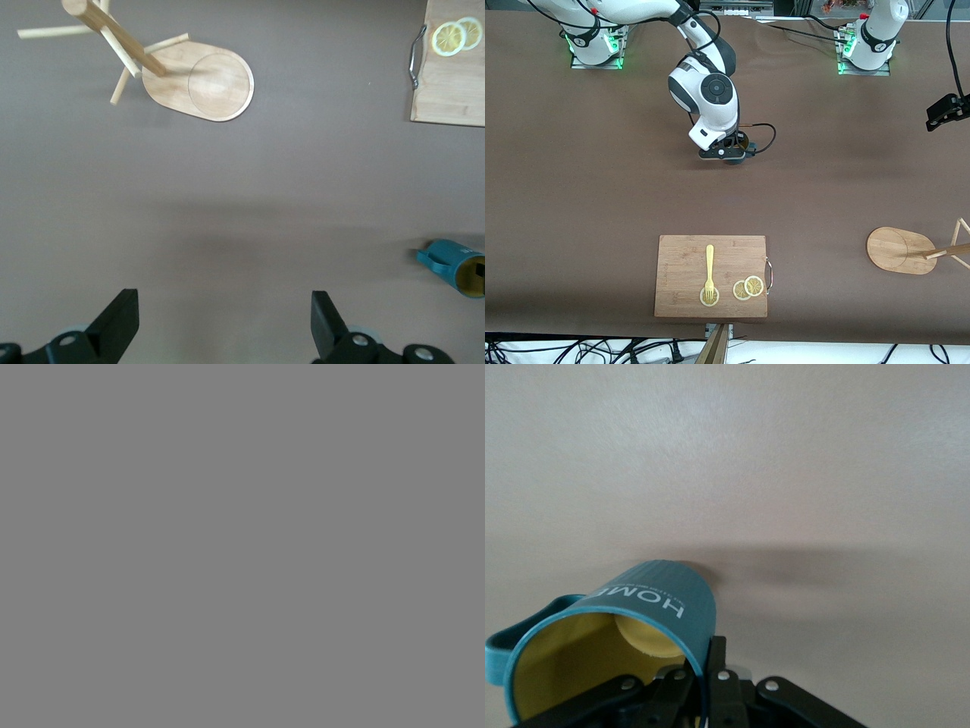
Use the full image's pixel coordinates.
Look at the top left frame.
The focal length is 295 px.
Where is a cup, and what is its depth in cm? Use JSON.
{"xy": [454, 266], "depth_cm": 51.8}
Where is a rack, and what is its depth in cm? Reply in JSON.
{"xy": [201, 84], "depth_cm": 57.0}
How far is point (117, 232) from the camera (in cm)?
62.4
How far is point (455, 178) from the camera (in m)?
0.602
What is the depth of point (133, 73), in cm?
31.0
